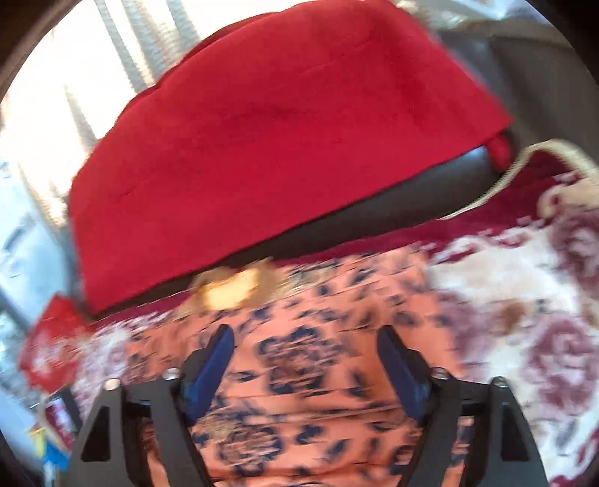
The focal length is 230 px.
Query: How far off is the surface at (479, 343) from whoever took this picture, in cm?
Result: 14.3cm
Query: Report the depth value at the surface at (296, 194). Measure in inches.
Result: 15.0in
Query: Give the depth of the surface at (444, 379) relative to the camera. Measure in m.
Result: 0.066m
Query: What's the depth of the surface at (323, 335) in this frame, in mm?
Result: 215mm
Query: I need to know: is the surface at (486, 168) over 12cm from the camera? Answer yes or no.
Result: yes
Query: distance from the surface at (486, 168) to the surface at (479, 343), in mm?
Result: 319mm
